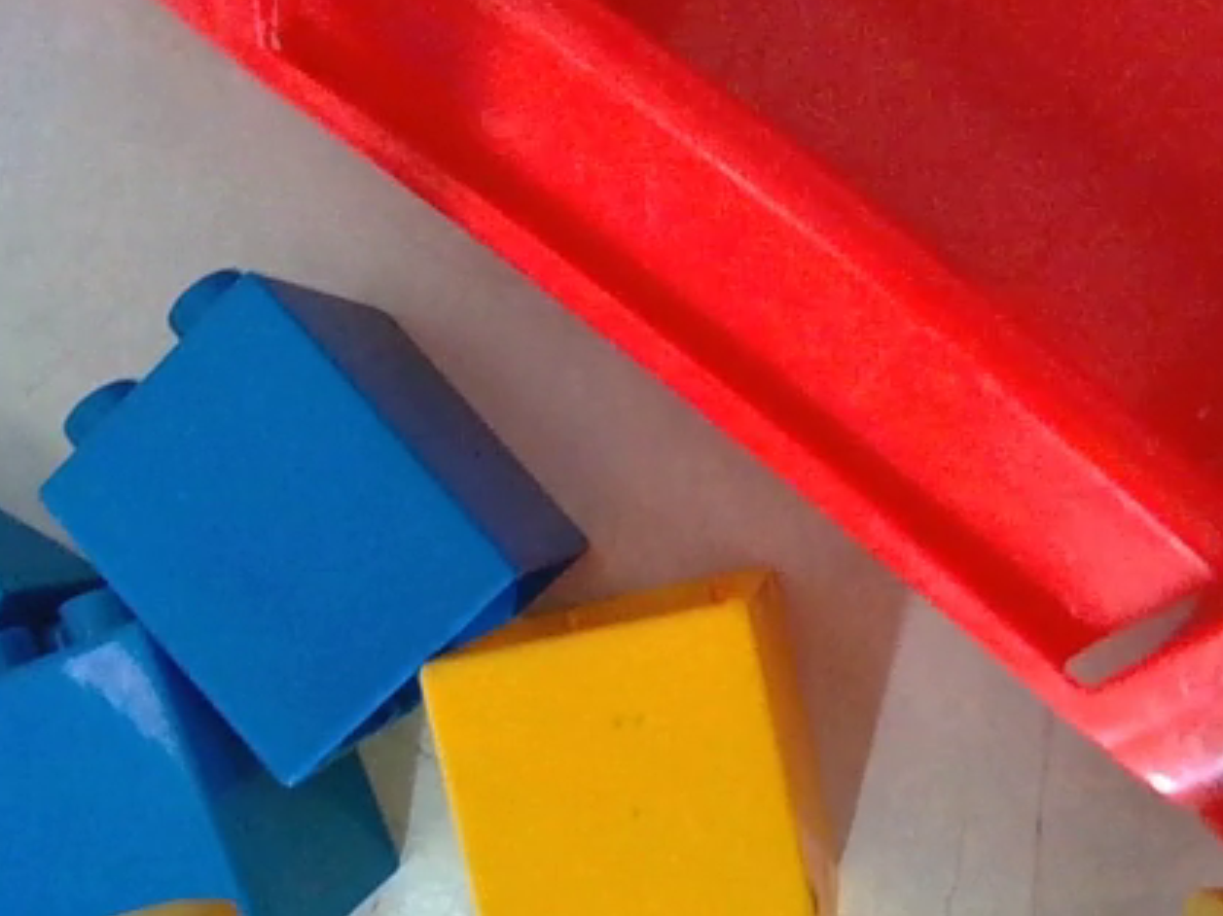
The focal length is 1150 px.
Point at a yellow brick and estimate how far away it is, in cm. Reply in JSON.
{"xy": [623, 821], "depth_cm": 10.5}
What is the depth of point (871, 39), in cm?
12.5
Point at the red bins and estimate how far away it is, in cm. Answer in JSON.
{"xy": [734, 322], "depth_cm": 9.6}
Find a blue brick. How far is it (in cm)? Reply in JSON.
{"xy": [310, 511], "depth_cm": 10.7}
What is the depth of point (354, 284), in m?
0.14
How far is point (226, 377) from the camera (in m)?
0.11
